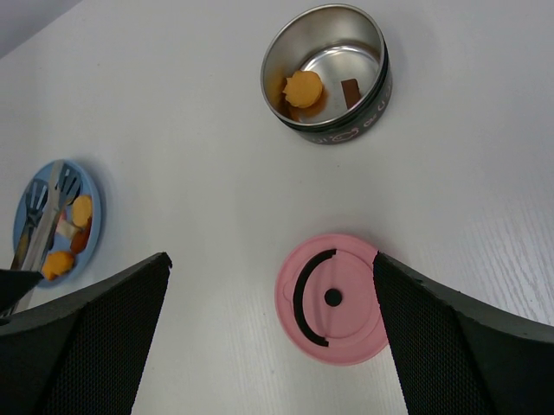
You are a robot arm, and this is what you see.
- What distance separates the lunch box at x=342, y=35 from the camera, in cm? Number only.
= 34.3
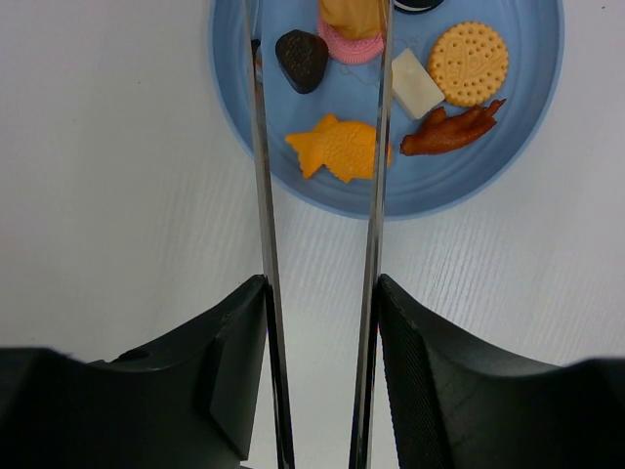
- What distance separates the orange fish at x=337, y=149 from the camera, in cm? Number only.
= 22.4
